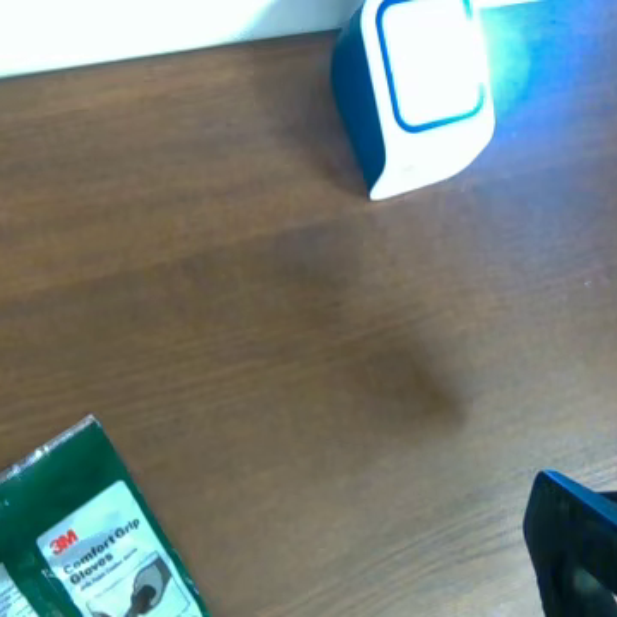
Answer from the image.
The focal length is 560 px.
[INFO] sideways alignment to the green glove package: Left: 10.4cm.
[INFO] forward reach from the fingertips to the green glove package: 16.0cm.
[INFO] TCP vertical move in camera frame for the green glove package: Down.
